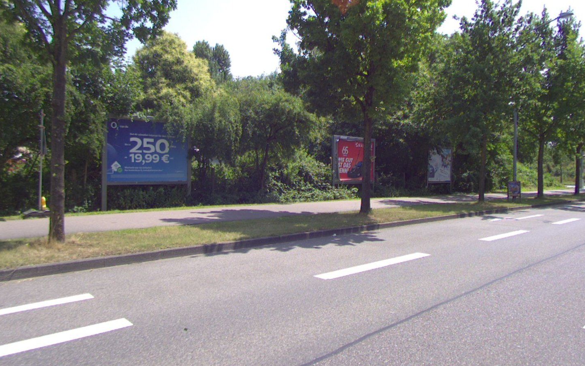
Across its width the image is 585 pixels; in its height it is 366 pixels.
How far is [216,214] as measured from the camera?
1294 centimetres

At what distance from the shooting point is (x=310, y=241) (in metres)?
9.33

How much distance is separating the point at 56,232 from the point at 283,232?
17.0 feet

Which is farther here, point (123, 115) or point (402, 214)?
point (123, 115)

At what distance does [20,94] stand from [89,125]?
2.61 m

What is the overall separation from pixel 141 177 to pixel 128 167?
679 mm

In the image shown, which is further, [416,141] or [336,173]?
[416,141]

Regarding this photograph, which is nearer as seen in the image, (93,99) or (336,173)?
(93,99)

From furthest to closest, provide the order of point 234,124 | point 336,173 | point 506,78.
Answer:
point 336,173 > point 506,78 > point 234,124

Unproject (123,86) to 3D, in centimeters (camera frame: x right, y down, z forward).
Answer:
(-709, -388, 1653)

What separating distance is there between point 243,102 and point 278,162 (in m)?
4.94

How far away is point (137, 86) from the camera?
1653 cm

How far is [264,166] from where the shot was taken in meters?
22.5

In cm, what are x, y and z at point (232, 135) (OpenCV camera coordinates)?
(-267, -204, 1786)

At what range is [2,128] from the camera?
12142 mm

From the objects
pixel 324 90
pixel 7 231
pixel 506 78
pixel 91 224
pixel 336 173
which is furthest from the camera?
pixel 336 173

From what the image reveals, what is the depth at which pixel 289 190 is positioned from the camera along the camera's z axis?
21805 mm

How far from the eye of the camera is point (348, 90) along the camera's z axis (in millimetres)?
13428

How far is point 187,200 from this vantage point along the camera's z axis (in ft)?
58.8

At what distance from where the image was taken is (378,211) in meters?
15.5

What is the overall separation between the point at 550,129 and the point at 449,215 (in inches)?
691

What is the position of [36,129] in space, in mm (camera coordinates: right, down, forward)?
(-9044, -1799, 13754)

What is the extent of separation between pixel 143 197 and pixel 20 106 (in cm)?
601
